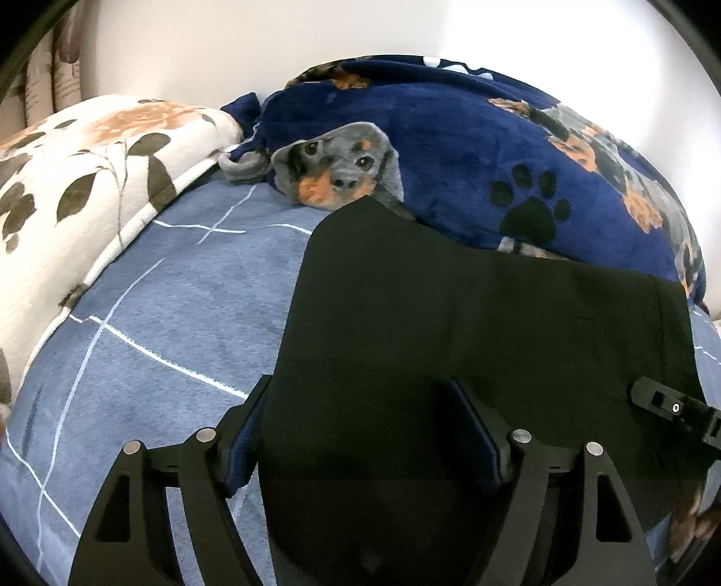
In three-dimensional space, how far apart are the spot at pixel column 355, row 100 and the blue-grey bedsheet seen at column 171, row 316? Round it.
Around 10 inches, point to point.
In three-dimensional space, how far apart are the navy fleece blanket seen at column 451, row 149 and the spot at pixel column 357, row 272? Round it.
Around 5 inches, point to point.
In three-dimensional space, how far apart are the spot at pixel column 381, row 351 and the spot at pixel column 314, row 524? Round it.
Around 3 inches, point to point.
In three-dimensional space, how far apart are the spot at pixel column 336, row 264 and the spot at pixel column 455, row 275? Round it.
Around 3 inches, point to point.
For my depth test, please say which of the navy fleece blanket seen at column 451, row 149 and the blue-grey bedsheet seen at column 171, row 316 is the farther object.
The navy fleece blanket is farther.
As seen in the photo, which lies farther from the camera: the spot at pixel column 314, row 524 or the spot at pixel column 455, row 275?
My answer is the spot at pixel column 455, row 275.
